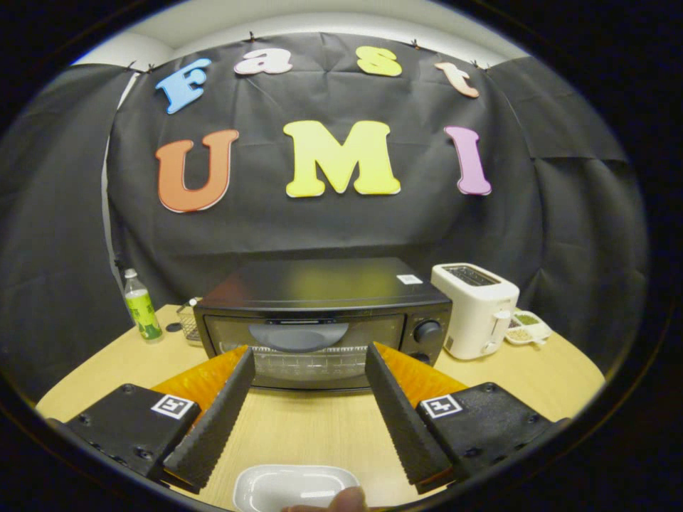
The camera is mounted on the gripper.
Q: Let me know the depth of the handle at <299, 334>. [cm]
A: 23cm
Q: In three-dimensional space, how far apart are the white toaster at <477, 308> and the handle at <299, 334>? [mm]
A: 282mm
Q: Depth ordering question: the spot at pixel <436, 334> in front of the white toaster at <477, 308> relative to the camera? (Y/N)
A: Y
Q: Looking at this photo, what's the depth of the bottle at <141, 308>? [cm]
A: 33cm
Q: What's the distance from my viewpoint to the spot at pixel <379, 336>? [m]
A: 0.26m
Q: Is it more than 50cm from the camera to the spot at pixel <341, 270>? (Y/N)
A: N
